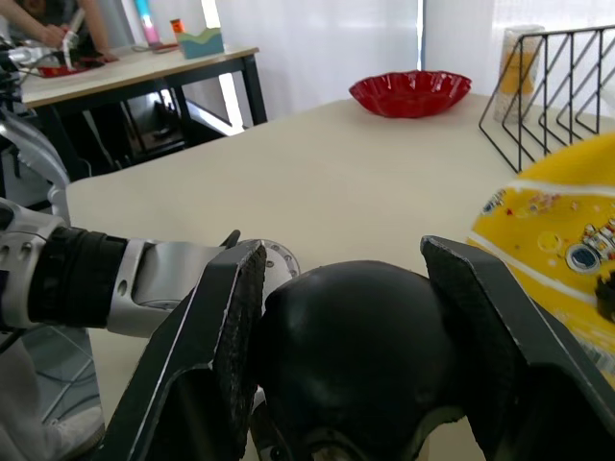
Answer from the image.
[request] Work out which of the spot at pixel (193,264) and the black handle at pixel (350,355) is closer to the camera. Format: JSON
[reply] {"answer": "black handle at pixel (350,355)"}
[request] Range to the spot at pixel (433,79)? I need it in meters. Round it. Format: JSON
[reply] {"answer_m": 0.80}
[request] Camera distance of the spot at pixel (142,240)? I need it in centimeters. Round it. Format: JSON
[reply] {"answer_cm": 24}
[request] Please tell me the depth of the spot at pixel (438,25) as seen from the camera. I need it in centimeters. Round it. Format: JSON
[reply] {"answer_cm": 87}
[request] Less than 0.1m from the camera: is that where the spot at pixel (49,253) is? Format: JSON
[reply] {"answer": false}
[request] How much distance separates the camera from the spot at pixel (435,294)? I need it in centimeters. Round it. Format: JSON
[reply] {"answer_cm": 8}
